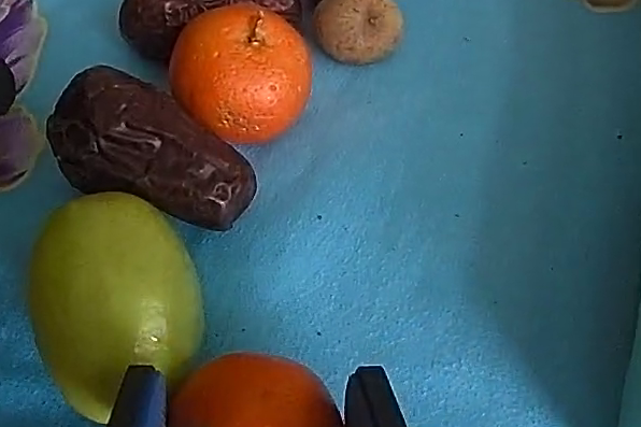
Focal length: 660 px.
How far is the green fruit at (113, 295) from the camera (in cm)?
14.2
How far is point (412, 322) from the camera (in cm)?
14.5
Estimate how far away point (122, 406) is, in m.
0.106
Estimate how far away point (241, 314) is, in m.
0.153
